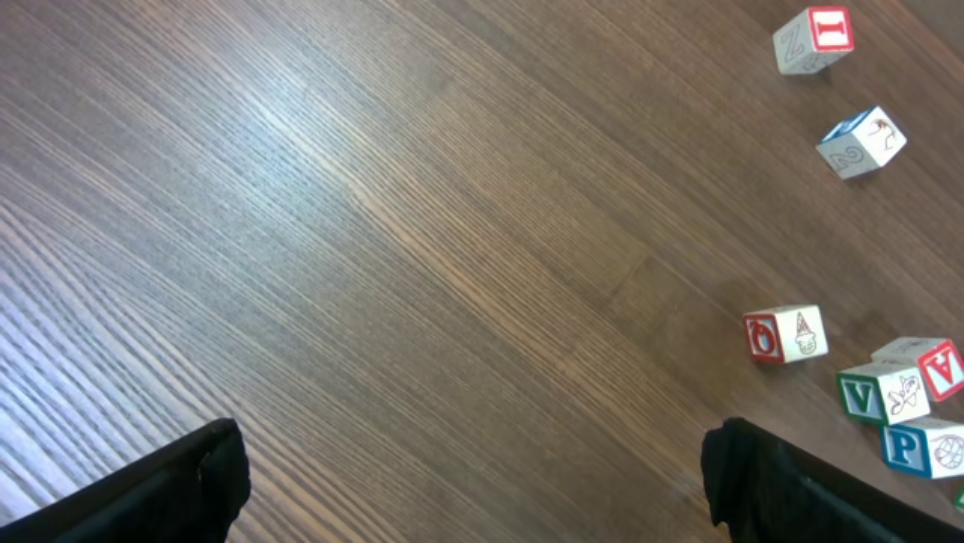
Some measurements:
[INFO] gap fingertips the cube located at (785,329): 10.2 inches.
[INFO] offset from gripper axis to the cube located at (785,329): Right by 7.0 inches; down by 3.3 inches.
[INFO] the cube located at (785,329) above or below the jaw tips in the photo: Above.
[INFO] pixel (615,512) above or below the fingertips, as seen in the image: Below.
